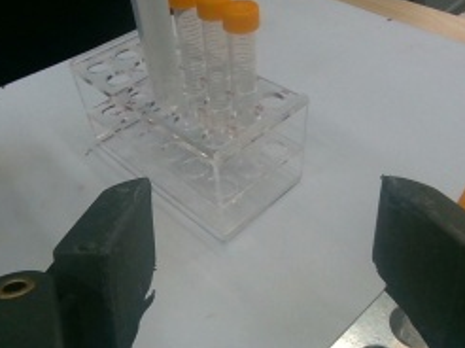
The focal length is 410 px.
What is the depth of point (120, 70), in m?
0.288
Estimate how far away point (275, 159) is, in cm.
27.4
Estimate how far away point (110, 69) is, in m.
0.290
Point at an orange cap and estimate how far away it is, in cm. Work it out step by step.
Location: (241, 17)
Edges: (223, 17), (258, 17)
Span in the image = 258 − 223 = 35 px
True span ≈ 1.9 cm
Depth = focal length × true span ÷ span in the image = 410 × 1.9 ÷ 35 = 22.3 cm
